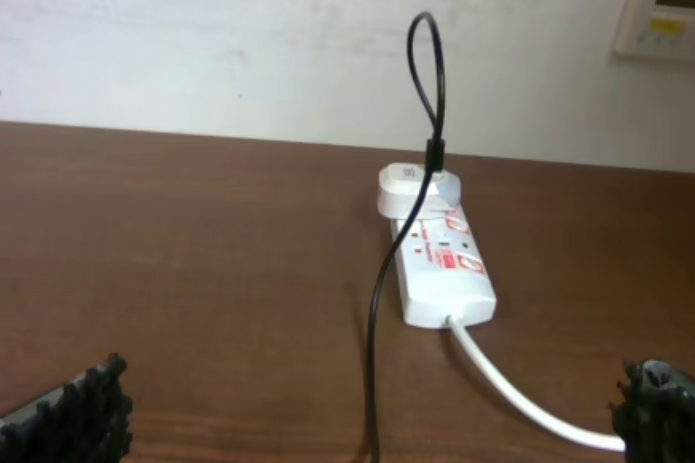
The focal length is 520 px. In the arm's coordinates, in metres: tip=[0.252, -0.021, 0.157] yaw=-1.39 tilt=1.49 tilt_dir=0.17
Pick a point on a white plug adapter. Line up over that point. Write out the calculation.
White plug adapter: at (402, 176)
Where the gripper would land: below the picture
Gap right in the picture ≈ 0.031 m
Gap up in the picture ≈ 0.326 m
Picture right, in the arm's axes = (cos(yaw), sin(yaw)) = (cos(-1.39), sin(-1.39)) = (0.180, -0.984)
Picture up, in the arm's axes = (-sin(yaw), cos(yaw)) = (0.984, 0.180)
Move = gap right * picture right + gap up * picture up = 0.031 * (0.180, -0.984) + 0.326 * (0.984, 0.180) = (0.326, 0.028) m
New position = tip + move = (0.252, -0.021) + (0.326, 0.028) = (0.578, 0.007) m
Length of the move = sqrt(0.326^2 + 0.028^2) = 0.327 m
Lined up already (within 0.02 m)? 0.327 >= 0.02, so no
